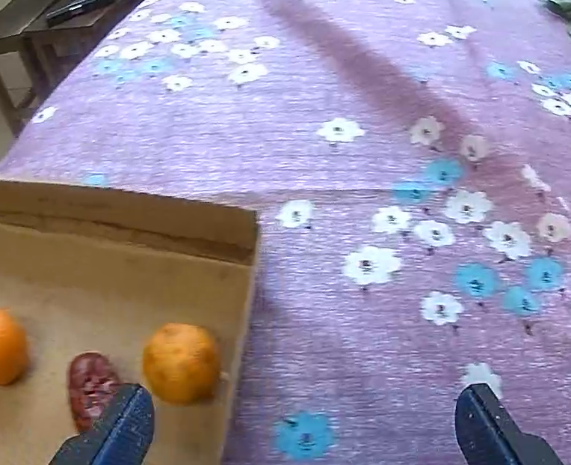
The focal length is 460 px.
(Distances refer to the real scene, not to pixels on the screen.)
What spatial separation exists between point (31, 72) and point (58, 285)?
1266 mm

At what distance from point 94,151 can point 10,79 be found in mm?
1509

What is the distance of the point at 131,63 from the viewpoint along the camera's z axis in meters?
0.339

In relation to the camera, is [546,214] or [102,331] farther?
[546,214]

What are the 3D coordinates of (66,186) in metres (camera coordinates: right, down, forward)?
(-0.108, -0.024, 0.209)

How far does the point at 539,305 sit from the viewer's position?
0.206 m

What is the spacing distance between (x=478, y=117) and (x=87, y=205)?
9.96 inches

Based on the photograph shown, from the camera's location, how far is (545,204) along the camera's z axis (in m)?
0.226

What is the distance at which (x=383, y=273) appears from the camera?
0.224 metres

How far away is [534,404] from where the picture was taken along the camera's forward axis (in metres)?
0.177

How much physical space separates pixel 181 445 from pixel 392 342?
10.5cm

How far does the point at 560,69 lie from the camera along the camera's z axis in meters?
0.334

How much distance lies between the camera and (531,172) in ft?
0.764

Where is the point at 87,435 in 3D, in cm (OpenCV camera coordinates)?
(-4.5, 4.4, 8.8)

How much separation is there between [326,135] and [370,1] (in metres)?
0.207

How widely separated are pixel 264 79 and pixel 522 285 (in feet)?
0.736

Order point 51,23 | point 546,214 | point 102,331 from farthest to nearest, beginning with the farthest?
point 51,23, point 546,214, point 102,331

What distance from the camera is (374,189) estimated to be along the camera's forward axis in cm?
25.8

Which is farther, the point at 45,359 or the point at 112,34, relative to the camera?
the point at 112,34

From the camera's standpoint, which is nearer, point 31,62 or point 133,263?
point 133,263

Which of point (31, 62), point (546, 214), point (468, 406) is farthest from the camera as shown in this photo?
point (31, 62)

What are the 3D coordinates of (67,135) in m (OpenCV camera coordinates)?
(-0.152, -0.069, 0.291)

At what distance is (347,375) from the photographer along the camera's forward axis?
0.194 metres
